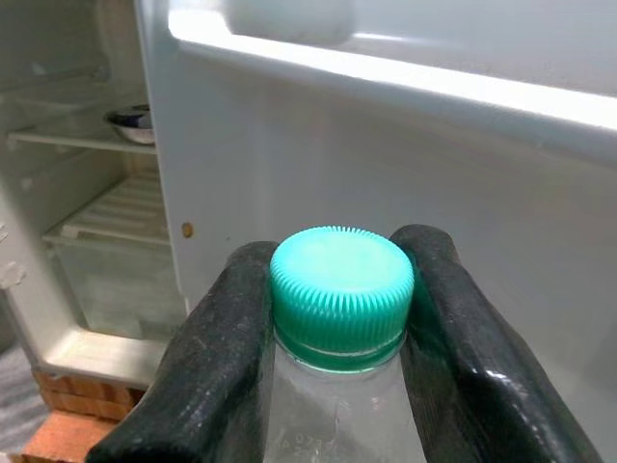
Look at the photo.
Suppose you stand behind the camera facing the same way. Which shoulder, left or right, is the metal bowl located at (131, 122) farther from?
right
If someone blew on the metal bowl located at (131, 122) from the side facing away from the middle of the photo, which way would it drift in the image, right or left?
right
